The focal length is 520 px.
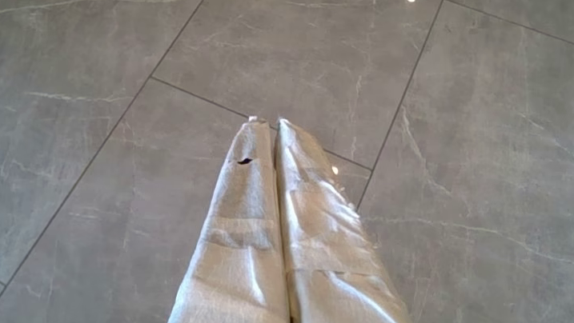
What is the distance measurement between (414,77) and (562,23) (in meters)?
0.324

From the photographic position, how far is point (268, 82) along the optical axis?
908 millimetres

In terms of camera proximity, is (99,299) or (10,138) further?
(10,138)

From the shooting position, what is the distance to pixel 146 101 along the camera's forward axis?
86.4 cm

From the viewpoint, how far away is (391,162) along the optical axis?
85.9 centimetres

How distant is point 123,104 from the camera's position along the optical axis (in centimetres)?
85.7

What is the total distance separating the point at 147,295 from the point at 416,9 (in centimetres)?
71.6

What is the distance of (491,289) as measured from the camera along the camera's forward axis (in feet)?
2.557

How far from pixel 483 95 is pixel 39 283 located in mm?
780

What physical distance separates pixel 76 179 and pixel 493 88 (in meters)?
0.720

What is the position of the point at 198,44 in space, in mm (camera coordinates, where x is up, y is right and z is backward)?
(212, -163, -933)

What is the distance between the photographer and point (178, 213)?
30.61 inches

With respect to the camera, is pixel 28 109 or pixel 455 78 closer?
pixel 28 109

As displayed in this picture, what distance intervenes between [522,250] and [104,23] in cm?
79.4

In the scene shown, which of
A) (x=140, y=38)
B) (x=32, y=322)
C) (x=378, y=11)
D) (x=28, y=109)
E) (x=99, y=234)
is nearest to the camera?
(x=32, y=322)

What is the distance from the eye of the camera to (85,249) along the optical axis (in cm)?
73.3

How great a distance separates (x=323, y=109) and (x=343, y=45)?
0.477 feet

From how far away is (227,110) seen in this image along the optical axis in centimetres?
87.2

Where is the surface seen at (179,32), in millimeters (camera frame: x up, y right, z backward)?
(237, -199, -941)

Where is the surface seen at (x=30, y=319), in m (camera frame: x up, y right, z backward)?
(-0.219, -0.354, -0.679)

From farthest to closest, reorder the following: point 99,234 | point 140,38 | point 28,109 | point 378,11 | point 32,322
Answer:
point 378,11, point 140,38, point 28,109, point 99,234, point 32,322

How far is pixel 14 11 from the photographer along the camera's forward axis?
0.928 meters

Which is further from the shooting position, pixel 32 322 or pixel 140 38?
pixel 140 38
